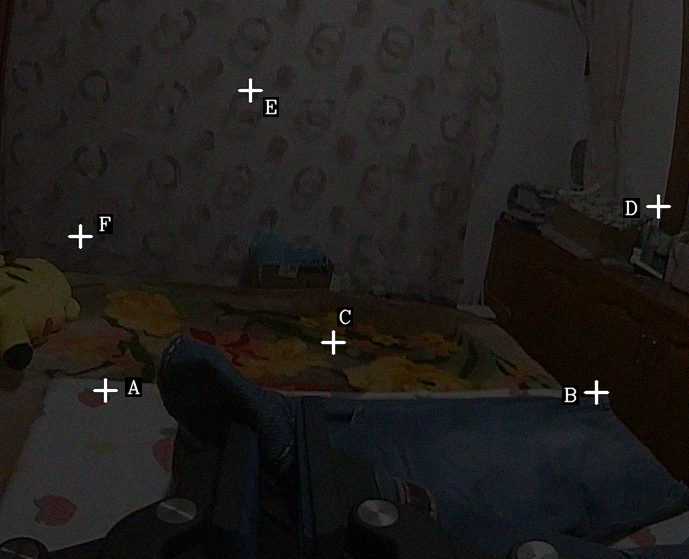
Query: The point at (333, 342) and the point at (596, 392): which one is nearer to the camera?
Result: the point at (333, 342)
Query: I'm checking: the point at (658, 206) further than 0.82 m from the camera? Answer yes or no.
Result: yes
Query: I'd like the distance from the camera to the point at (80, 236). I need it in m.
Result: Roughly 2.04 m from the viewpoint.
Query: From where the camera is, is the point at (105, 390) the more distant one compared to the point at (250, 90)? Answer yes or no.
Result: no
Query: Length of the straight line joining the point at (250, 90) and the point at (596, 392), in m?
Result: Estimated: 1.83 m.
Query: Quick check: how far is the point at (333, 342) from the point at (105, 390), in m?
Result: 0.92 m or so.
